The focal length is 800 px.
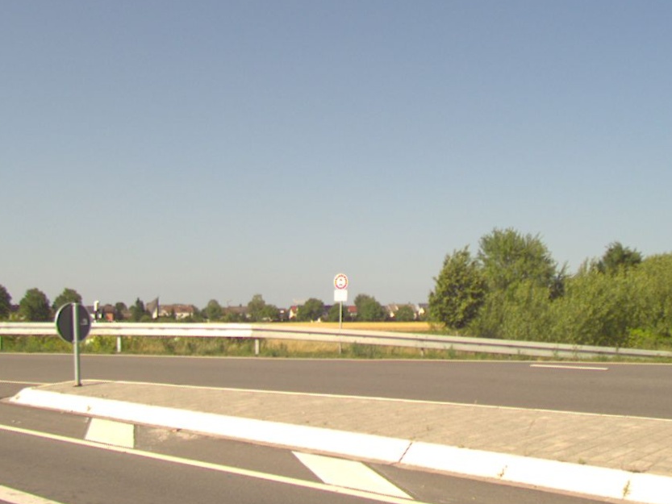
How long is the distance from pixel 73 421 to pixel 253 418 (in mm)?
2412

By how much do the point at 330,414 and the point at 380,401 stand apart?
118 cm

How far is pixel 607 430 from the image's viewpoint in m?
7.73

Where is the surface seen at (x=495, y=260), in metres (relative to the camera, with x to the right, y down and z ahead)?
(13.93, 0.76, 70.57)

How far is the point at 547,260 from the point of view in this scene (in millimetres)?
68629

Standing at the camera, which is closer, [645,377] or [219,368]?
[645,377]

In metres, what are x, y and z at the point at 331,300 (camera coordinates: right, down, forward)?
(-0.18, 1.90, 32.36)

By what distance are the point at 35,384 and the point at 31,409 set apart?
3.30m

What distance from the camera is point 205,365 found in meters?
17.1

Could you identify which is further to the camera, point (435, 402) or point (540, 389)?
point (540, 389)

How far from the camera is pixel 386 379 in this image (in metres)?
13.9

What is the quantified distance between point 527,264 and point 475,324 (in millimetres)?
28281

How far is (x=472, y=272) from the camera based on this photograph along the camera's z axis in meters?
35.1

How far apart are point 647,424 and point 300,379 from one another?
710cm

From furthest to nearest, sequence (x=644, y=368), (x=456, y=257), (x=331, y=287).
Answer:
(x=456, y=257) → (x=331, y=287) → (x=644, y=368)

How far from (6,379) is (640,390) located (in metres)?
11.0

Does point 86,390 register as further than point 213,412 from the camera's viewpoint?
Yes

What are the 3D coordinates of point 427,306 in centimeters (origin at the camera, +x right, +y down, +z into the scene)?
(401, 232, 3534)

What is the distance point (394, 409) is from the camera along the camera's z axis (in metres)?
9.22

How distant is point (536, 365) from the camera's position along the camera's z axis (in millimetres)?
16505

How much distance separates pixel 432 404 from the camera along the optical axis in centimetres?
960

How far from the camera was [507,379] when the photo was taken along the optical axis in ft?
46.0

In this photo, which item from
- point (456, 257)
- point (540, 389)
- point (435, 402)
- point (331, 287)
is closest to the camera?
point (435, 402)
